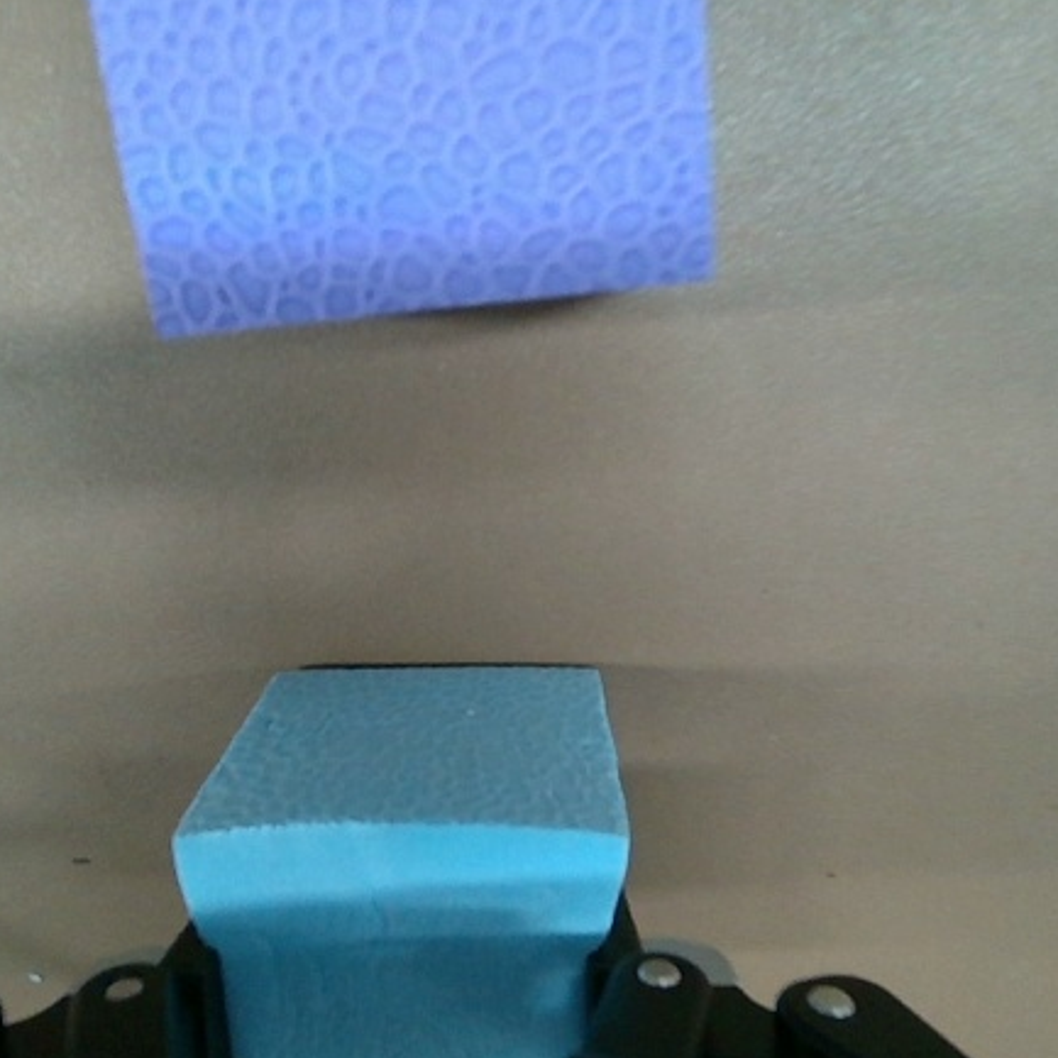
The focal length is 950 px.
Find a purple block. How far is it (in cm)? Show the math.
Location: (423, 142)
Edges: (121, 158), (712, 138)
Size in the image = sqrt((712 - 121)^2 + (158 - 138)^2) = 591 px
Actual size: about 6.6 cm
Depth = focal length * actual size / size in the image = 950 * 6.6 / 591 = 10.6 cm
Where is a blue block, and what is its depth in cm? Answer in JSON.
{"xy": [404, 919], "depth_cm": 12.1}
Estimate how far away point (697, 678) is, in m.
0.17
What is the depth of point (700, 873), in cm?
18.4
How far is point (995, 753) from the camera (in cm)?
17.1
